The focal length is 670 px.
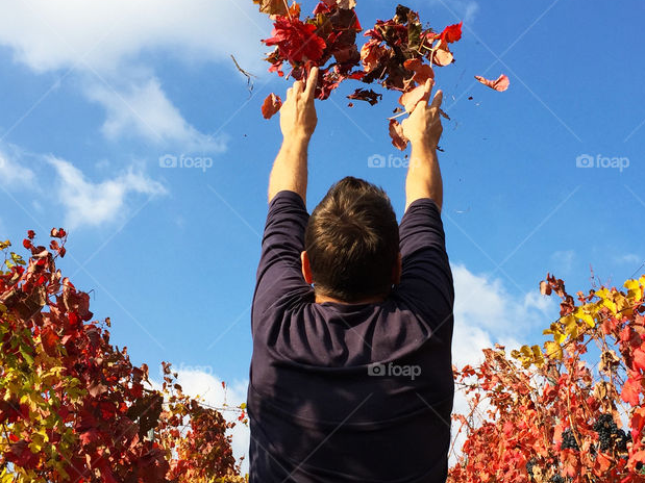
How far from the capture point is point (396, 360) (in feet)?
4.34

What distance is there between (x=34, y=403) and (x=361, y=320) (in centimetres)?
399

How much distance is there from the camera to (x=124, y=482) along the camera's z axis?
4865 mm

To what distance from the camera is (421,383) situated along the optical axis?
133 cm

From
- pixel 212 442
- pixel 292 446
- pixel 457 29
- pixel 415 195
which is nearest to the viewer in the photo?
pixel 292 446

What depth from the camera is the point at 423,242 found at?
5.17 ft

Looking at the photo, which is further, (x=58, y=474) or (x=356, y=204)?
(x=58, y=474)

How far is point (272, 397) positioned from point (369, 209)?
17.4 inches

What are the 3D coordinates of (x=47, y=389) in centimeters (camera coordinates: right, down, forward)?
(-187, 101, 475)

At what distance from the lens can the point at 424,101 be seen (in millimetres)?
1974

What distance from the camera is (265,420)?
1.38 metres

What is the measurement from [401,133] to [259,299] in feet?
2.66

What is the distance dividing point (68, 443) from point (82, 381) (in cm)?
52

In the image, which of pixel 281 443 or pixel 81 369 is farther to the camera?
pixel 81 369

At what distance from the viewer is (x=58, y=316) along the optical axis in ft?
16.2

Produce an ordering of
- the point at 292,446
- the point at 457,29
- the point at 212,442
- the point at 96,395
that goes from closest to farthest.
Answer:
the point at 292,446 < the point at 457,29 < the point at 96,395 < the point at 212,442

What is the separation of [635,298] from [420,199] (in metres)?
2.79

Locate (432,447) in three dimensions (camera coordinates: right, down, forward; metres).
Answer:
(0.22, 0.42, 1.34)

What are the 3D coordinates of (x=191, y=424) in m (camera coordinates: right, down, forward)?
(-2.40, 3.37, 12.62)

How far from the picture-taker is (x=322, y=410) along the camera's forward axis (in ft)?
4.29

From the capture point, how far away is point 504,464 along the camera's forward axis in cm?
1048

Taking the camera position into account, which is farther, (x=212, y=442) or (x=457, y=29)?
(x=212, y=442)

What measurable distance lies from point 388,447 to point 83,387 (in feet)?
14.1
